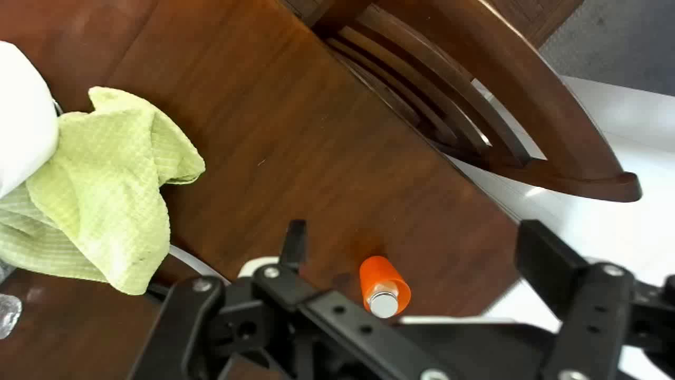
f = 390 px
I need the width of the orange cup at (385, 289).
7.2cm
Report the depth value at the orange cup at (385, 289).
59.8cm
